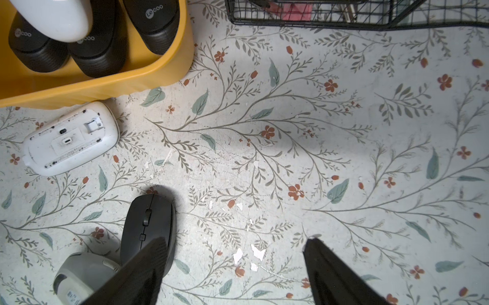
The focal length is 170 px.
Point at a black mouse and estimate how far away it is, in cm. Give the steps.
Location: (150, 223)
Edges: (123, 227), (175, 238)
Span in pixels = √((175 − 123)² + (238 − 227)²) = 53 px
Actual span ≈ 5.9 cm
Depth = focal length × actual span ÷ span in pixels = 170 × 5.9 ÷ 53 = 18.9 cm
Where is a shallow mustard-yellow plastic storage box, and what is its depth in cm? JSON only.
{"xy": [62, 88], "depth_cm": 15.6}
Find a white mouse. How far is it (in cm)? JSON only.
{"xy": [72, 140], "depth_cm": 20.0}
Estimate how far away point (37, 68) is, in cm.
20.3
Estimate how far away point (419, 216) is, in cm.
20.4
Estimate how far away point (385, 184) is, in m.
0.206
